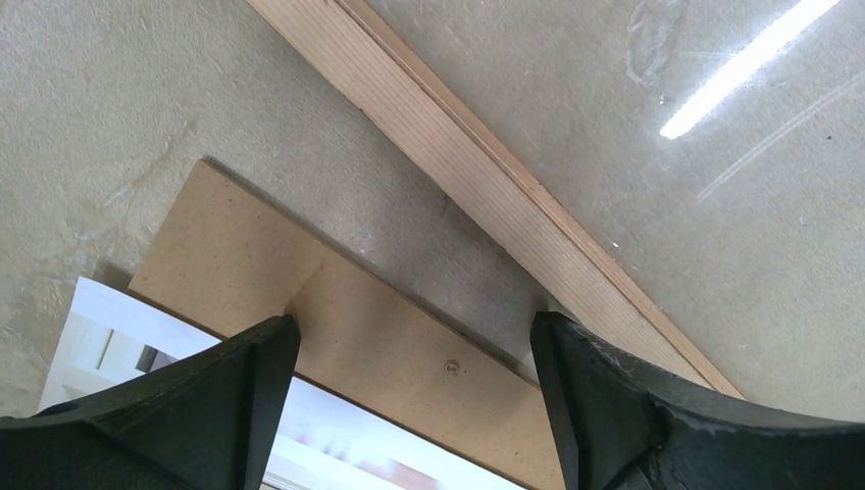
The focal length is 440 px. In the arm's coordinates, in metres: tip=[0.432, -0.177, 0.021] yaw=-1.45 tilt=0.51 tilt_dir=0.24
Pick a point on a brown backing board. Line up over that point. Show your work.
Brown backing board: pixel (236, 267)
Spot straight below the gripper: (416, 321)
Offset right in the picture ≈ -0.060 m
Offset up in the picture ≈ 0.017 m
Picture right, in the arm's axes = (cos(yaw), sin(yaw)) = (cos(-1.45), sin(-1.45)) = (0.121, -0.993)
Picture up, in the arm's axes = (-sin(yaw), cos(yaw)) = (0.993, 0.121)
Move = offset right × picture right + offset up × picture up = -0.060 × (0.121, -0.993) + 0.017 × (0.993, 0.121) = (0.010, 0.062) m
Goal = tip + move = (0.432, -0.177) + (0.010, 0.062) = (0.442, -0.115) m
Distance to move = √(0.010² + 0.062²) = 0.063 m
Lined up before moving (within 0.02 m)? 0.063 ≥ 0.02, so no
